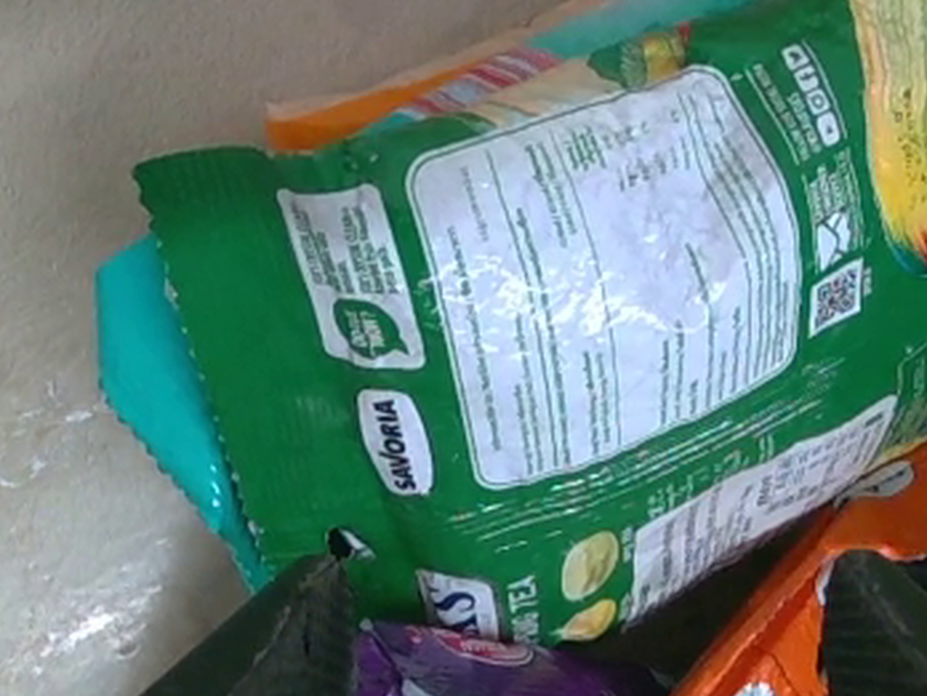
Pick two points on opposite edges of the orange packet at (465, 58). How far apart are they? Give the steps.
True span: about 6.2 cm
Edge pixels: (268, 136), (603, 4)
Apparent span = sqrt((603 - 268)^2 + (136 - 4)^2) = 360 px
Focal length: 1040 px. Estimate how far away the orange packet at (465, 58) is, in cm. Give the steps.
Depth = focal length * true span / apparent span = 1040 * 6.2 / 360 = 17.9 cm
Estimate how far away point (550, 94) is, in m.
0.148
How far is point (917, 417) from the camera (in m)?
0.213
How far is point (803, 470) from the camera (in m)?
0.201
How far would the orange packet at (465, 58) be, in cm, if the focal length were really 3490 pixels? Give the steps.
Depth = focal length * true span / apparent span = 3490 * 6.2 / 360 = 60.1 cm
